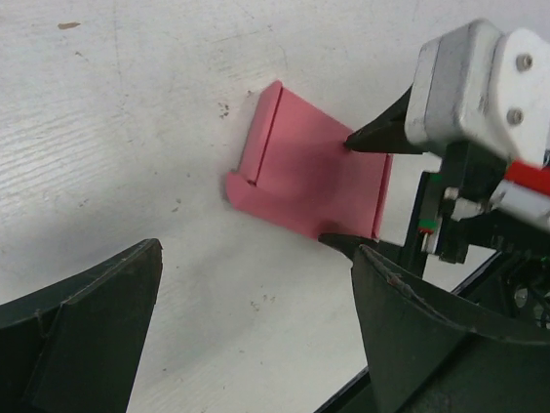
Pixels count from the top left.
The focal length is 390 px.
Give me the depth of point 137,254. Approximately 124 millimeters
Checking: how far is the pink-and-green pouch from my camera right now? I don't see the pink-and-green pouch anywhere in the frame.
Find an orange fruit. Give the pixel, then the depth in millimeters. I can't find the orange fruit in this picture.
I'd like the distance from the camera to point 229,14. Approximately 286 millimeters
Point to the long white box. I'd need a view that shows the long white box, and this one doesn't.
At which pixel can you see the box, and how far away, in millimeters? 304,169, 295 millimeters
